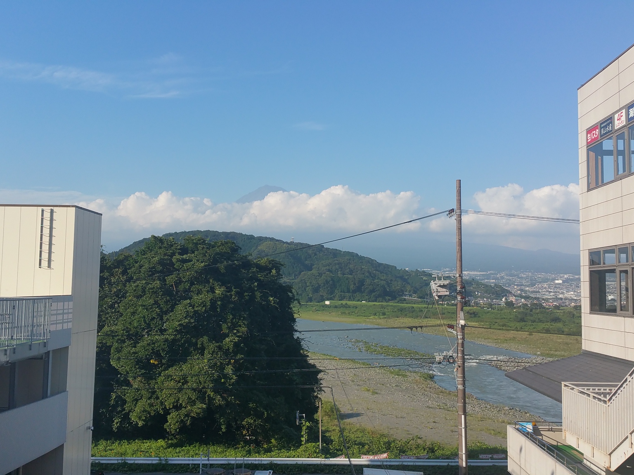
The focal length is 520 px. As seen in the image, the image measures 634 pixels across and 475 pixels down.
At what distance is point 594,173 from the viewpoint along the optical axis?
41.0 ft

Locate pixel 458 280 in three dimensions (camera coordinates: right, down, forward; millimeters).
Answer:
(3551, 1074, 13168)

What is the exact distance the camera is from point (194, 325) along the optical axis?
24.0 m

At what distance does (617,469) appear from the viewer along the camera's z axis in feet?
29.9

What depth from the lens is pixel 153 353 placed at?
23.6 metres

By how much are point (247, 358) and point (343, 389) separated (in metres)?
22.8

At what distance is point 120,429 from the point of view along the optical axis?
24.3 meters

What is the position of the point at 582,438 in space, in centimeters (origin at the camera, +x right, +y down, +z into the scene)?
(503, 382, 1006)

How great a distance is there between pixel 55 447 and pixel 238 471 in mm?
9078

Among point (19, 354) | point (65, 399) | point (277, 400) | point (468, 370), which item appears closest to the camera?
point (19, 354)

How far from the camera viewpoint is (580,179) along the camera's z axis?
13182mm

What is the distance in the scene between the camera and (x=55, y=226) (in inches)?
492

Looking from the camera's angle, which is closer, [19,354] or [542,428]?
[19,354]

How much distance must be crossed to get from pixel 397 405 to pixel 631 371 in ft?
104

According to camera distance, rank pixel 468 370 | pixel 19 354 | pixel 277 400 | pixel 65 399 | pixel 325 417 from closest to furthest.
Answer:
pixel 19 354 → pixel 65 399 → pixel 277 400 → pixel 325 417 → pixel 468 370

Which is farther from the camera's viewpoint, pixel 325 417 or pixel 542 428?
pixel 325 417

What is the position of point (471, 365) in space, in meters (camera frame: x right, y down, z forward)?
(16.05, 13.35, 54.78)

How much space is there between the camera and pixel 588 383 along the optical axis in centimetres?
1023

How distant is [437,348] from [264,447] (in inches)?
1546

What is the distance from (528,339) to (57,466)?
6465 cm

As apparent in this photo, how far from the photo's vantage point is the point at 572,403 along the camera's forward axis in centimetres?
1039

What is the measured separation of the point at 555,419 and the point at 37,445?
29.3 meters

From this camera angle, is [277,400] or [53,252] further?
[277,400]
